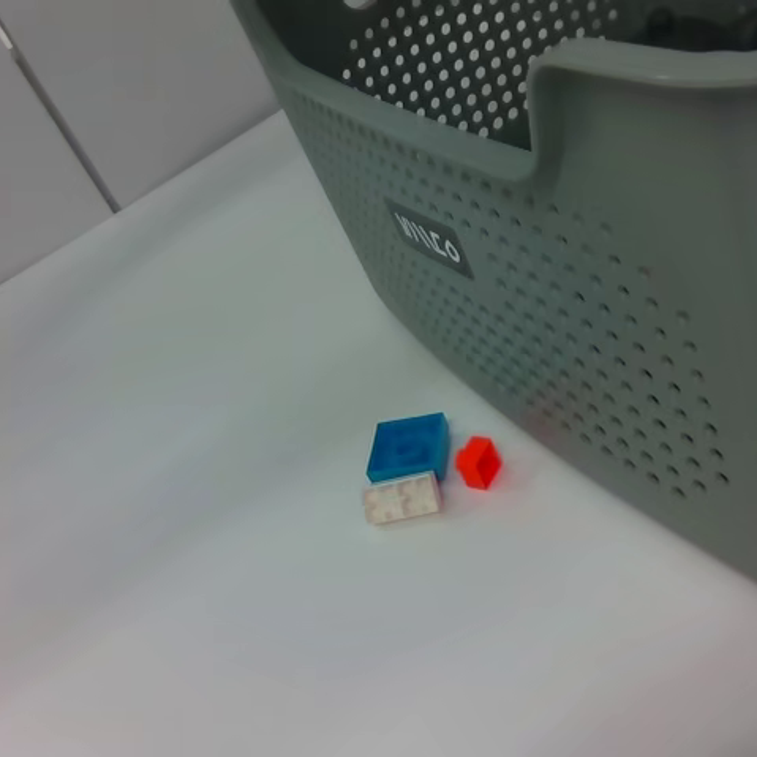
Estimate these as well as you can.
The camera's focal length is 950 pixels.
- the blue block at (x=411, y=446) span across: 0.034 meters.
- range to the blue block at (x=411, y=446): 0.412 meters.
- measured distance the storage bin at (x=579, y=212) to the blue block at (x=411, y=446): 0.184 meters.
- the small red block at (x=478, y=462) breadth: 0.017 meters.
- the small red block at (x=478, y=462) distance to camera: 0.382 meters.
